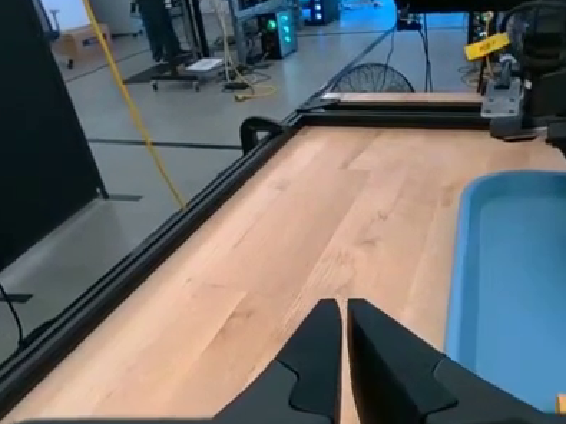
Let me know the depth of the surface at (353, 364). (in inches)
3.7 inches
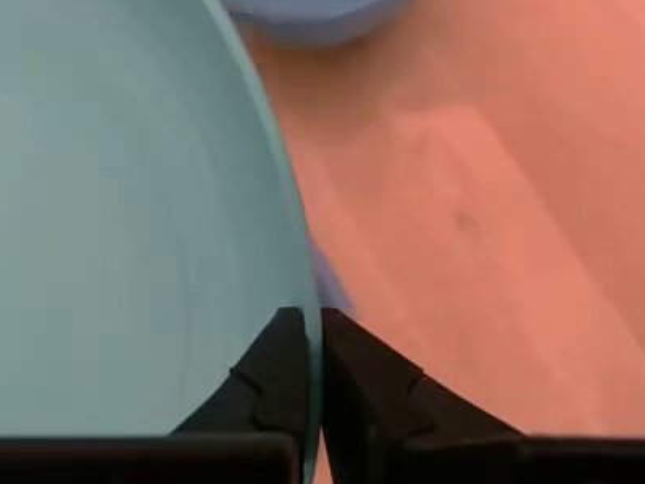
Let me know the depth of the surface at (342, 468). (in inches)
3.2 inches
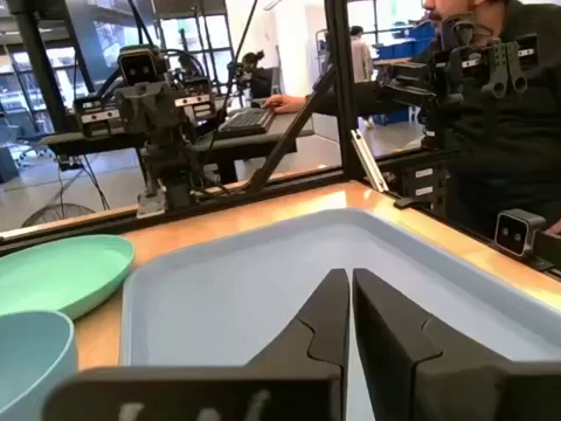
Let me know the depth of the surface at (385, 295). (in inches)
3.3 inches
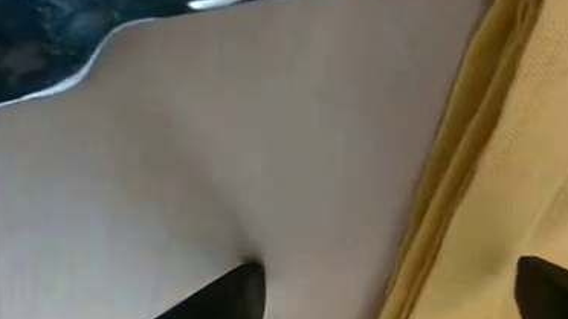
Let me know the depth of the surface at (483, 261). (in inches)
4.1 inches
